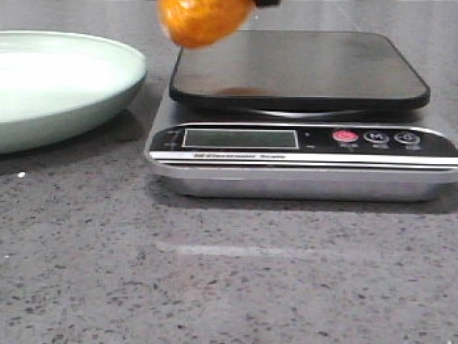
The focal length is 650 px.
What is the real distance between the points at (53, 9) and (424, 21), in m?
0.47
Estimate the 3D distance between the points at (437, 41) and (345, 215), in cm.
56.4
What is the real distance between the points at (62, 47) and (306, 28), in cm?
43.6
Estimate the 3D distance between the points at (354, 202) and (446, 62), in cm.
56.1
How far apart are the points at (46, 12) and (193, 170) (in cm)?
58.1
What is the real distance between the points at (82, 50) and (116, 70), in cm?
4.0
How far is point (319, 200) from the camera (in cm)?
28.7
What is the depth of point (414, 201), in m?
0.29
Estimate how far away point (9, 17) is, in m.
0.78
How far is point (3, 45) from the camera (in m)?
0.48
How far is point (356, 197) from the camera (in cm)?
28.6
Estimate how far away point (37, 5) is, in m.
0.78
